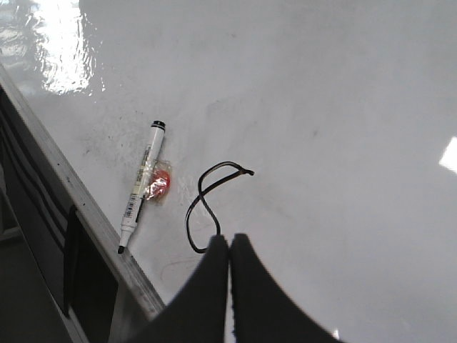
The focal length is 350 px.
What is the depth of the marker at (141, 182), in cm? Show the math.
True size ≈ 14.3 cm
Edge pixels: (120, 253), (160, 121)
Apparent size = √((160 - 120)² + (253 - 121)²) = 138 px
Depth = focal length × true size / apparent size = 350 × 14.3 / 138 = 36.3 cm
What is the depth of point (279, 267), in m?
0.29
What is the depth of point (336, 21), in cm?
36.1
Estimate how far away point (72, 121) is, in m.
0.46
